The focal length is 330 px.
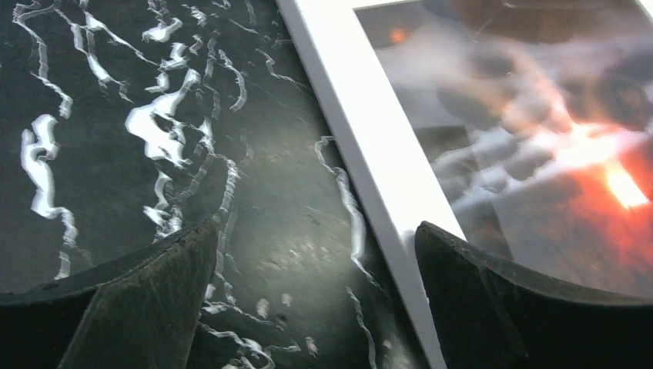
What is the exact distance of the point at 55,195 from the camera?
0.151m

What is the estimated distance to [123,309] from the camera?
79 millimetres

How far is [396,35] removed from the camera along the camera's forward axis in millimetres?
216

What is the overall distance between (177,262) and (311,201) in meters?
0.079

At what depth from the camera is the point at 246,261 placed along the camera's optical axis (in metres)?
0.157

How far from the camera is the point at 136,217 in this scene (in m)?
0.155

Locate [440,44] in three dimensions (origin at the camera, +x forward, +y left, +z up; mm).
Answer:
(219, -80, 95)

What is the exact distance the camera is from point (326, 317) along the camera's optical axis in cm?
15.6

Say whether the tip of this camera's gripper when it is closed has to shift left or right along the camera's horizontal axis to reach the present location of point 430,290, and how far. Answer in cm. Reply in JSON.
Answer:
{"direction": "right", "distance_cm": 4.5}

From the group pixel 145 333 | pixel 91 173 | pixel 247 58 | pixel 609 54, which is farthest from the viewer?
pixel 609 54

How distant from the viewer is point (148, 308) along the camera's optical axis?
9.0 centimetres

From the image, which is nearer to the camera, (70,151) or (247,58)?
(70,151)

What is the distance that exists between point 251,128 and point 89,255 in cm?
9.6

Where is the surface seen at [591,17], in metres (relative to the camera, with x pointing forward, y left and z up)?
(0.259, -0.213, 0.134)

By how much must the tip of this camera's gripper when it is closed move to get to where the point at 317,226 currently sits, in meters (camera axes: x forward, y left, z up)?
(0.020, -0.001, -0.002)

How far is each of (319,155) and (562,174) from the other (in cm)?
15.0

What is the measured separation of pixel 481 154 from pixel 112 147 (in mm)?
201

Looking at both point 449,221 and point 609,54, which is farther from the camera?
point 609,54

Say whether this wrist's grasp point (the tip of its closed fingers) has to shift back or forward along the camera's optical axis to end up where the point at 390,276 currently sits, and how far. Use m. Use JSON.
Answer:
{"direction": "forward", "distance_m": 0.019}

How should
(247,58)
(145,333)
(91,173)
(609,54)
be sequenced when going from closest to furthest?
1. (145,333)
2. (91,173)
3. (247,58)
4. (609,54)

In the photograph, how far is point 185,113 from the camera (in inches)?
6.94

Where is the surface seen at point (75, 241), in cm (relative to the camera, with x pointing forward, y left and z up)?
(14.6, 10.9, -2.4)

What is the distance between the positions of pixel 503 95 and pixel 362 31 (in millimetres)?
100

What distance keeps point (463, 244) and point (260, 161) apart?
0.107m

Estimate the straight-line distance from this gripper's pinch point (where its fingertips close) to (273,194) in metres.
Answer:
0.033

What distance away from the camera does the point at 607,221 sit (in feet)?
0.646

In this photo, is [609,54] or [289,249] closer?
[289,249]
